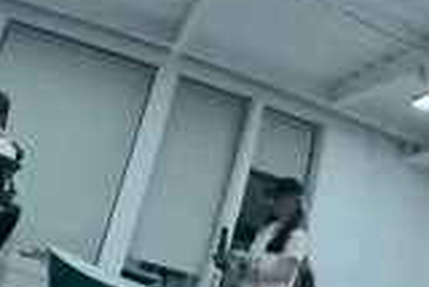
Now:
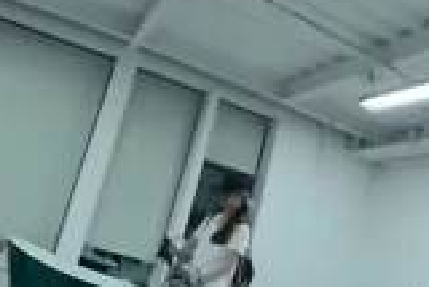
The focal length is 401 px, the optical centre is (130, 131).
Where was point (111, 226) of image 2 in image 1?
[155, 238]
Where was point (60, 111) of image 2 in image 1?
[102, 121]
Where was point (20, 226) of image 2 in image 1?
[61, 236]
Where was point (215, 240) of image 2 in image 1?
[270, 249]
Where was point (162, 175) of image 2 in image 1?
[207, 185]
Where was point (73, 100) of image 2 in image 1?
[115, 110]
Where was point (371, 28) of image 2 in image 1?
[419, 21]
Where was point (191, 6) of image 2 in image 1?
[231, 7]
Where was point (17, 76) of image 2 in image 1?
[58, 86]
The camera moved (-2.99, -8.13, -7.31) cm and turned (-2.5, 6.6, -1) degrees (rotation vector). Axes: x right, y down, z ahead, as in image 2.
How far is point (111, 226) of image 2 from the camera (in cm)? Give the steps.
Same point in image 1: (155, 238)
Lens distortion: small
With the camera's turn undone = (155, 238) rotated by (2.5, -6.6, 1) degrees = (107, 219)
Shift in y = 219 - 226 = -7 px, too small to triangulate
Depth ≈ 369.0 cm
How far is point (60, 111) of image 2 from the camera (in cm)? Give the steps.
Same point in image 1: (102, 121)
Lens distortion: small
With the camera's turn undone = (102, 121) rotated by (2.5, -6.6, 1) degrees = (55, 102)
Shift in y = 102 - 111 = -9 px, too small to triangulate
Depth ≈ 370.0 cm
